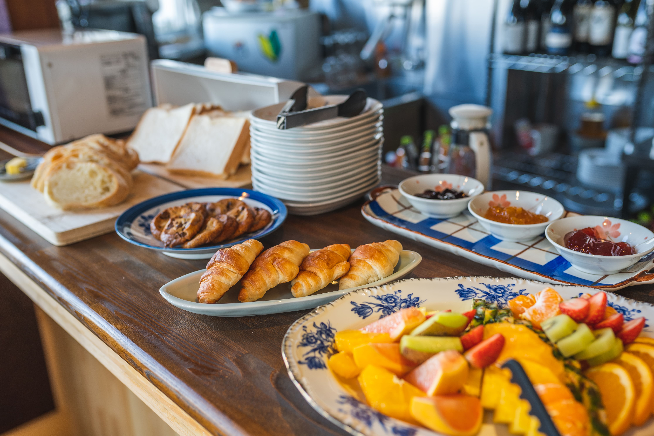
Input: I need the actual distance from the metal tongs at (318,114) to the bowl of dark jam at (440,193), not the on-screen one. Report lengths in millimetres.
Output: 188 millimeters.
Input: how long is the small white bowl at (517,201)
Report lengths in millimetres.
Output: 115 millimeters.
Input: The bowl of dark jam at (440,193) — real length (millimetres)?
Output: 105 millimeters.
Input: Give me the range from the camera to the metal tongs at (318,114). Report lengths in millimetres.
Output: 931 millimeters.
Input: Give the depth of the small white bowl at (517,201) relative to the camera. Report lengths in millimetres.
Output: 891 millimeters.
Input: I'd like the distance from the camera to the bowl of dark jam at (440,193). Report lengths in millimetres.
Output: 906 millimeters.
